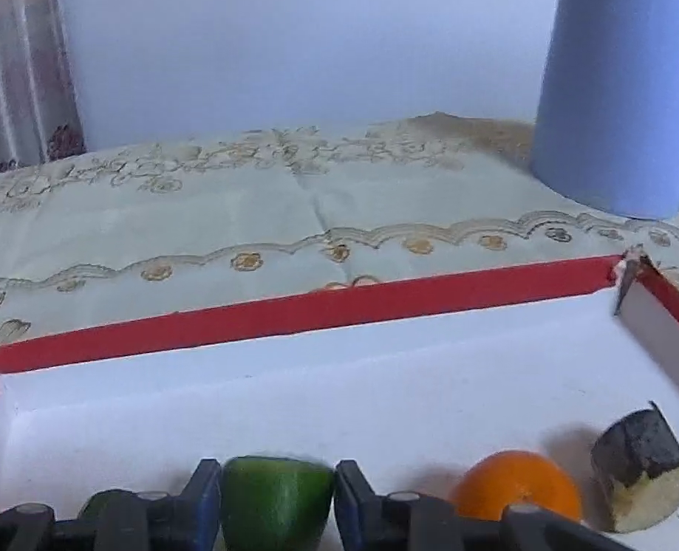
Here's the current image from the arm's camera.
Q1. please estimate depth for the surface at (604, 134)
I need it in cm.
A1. approx. 38.7 cm

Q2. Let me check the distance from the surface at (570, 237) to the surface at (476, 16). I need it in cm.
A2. approx. 71.9 cm

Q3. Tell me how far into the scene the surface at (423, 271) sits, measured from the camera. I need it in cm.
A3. approx. 31.1 cm

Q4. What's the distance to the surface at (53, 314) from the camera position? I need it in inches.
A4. approx. 10.7 in

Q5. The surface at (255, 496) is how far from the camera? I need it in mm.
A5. approx. 138 mm

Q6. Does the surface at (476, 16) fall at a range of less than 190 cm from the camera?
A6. yes

